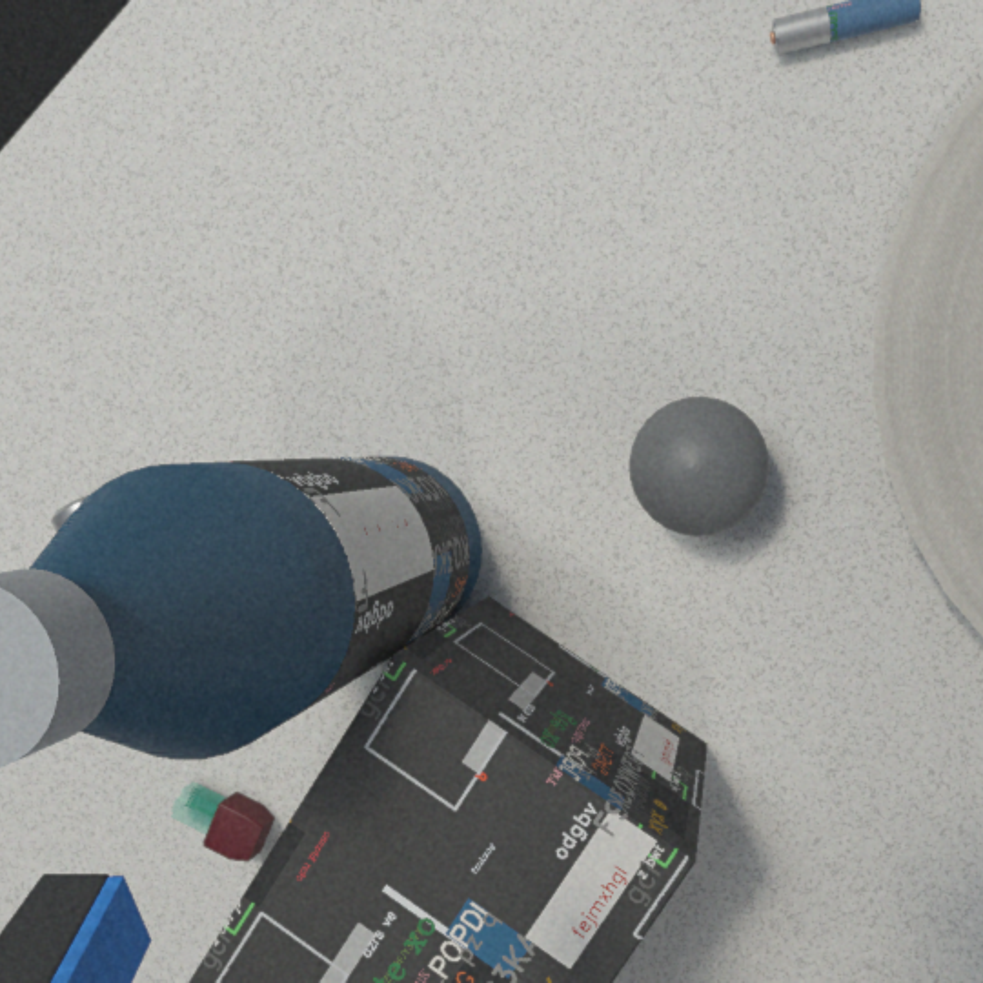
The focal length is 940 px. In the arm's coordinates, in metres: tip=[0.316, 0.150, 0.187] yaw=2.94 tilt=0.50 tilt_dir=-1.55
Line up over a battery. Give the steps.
Battery: pixel (840, 22)
Spot straight below the gripper: (702, 596)
Error right in the picture ≈ 0.043 m
Error up in the picture ≈ 0.178 m
Picture right, in the arm's axes = (cos(yaw), sin(yaw)) = (cos(2.94), sin(2.94)) = (-0.980, 0.200)
Picture up, in the arm's axes = (-sin(yaw), cos(yaw)) = (-0.200, -0.980)
Move = error right · picture right + error up · picture up = 0.043 · (-0.980, 0.200) + 0.178 · (-0.200, -0.980) = (-0.078, -0.166) m
Target = tip + move = (0.316, 0.150) + (-0.078, -0.166) = (0.238, -0.016) m
Distance to move = √((-0.078)² + (-0.166)²) = 0.183 m
Already lined up (within 0.02 m)? 0.183 ≥ 0.02, so no
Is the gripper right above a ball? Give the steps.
Ball: pixel (699, 466)
Spot straight below the gripper: (702, 596)
Error right in the picture ≈ 0.001 m
Error up in the picture ≈ 0.044 m
Picture right, in the arm's axes = (cos(yaw), sin(yaw)) = (cos(2.94), sin(2.94)) = (-0.980, 0.200)
Picture up, in the arm's axes = (-sin(yaw), cos(yaw)) = (-0.200, -0.980)
Move = error right · picture right + error up · picture up = 0.001 · (-0.980, 0.200) + 0.044 · (-0.200, -0.980) = (-0.010, -0.043) m
Target = tip + move = (0.316, 0.150) + (-0.010, -0.043) = (0.306, 0.107) m
Distance to move = √((-0.010)² + (-0.043)²) = 0.044 m
Lined up (within 0.02 m)? 0.044 ≥ 0.02, so no
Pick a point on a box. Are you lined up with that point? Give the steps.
Box: pixel (476, 825)
Spot straight below the gripper: (702, 596)
Error right in the picture ≈ -0.052 m
Error up in the picture ≈ -0.042 m
Picture right, in the arm's axes = (cos(yaw), sin(yaw)) = (cos(2.94), sin(2.94)) = (-0.980, 0.200)
Picture up, in the arm's axes = (-sin(yaw), cos(yaw)) = (-0.200, -0.980)
Move = error right · picture right + error up · picture up = -0.052 · (-0.980, 0.200) + (-0.042) · (-0.200, -0.980) = (0.059, 0.031) m
Target = tip + move = (0.316, 0.150) + (0.059, 0.031) = (0.375, 0.181) m
Distance to move = √(0.059² + 0.031²) = 0.067 m
Lined up (within 0.02 m)? 0.067 ≥ 0.02, so no
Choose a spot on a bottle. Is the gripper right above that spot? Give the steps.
Bottle: pixel (213, 603)
Spot straight below the gripper: (702, 596)
Error right in the picture ≈ -0.086 m
Error up in the picture ≈ 0.021 m
Picture right, in the arm's axes = (cos(yaw), sin(yaw)) = (cos(2.94), sin(2.94)) = (-0.980, 0.200)
Picture up, in the arm's axes = (-sin(yaw), cos(yaw)) = (-0.200, -0.980)
Move = error right · picture right + error up · picture up = -0.086 · (-0.980, 0.200) + 0.021 · (-0.200, -0.980) = (0.080, -0.038) m
Target = tip + move = (0.316, 0.150) + (0.080, -0.038) = (0.396, 0.112) m
Distance to move = √(0.080² + (-0.038)²) = 0.089 m
Lined up (within 0.02 m)? 0.089 ≥ 0.02, so no
